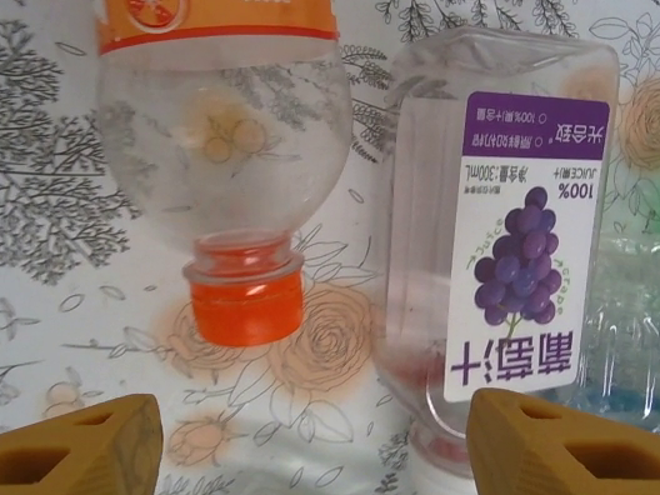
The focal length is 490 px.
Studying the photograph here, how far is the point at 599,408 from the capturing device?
0.24 meters

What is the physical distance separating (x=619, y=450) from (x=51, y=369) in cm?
14.9

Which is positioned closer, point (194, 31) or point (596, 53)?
point (194, 31)

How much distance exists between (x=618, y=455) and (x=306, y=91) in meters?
0.09

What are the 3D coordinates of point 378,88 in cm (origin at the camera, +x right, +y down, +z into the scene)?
(1.7, -5.5, 17.0)

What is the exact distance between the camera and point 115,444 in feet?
0.24

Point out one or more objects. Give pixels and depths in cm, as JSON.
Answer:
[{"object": "grape-juice bottle", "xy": [498, 245], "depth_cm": 15.0}, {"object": "orange-capped bottle", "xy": [223, 145], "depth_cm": 10.6}]

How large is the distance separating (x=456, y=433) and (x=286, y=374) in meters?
0.06

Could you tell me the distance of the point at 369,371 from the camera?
0.19m

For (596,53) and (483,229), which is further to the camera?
(596,53)

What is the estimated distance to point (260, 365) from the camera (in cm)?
17.5

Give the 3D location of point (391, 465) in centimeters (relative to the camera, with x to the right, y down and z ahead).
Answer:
(2.5, 8.9, 20.5)

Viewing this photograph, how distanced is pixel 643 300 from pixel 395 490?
145 mm

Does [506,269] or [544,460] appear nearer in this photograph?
[544,460]

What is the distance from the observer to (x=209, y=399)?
170 mm

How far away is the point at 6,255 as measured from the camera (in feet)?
0.45

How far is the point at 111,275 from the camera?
0.15 metres

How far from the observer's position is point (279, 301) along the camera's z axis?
0.410 ft
